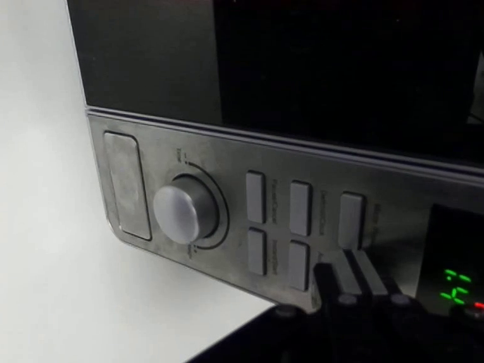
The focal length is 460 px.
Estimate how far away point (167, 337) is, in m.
0.346
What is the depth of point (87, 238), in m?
0.266
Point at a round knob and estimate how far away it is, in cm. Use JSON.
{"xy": [186, 209], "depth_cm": 20.3}
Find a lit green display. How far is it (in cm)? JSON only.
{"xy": [463, 277], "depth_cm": 14.6}
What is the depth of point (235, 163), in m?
0.191
